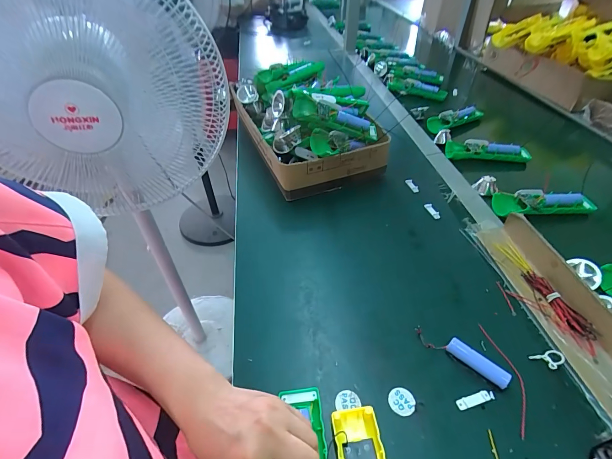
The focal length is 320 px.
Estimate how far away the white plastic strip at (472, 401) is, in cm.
34.0
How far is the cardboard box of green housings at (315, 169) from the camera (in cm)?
68.5
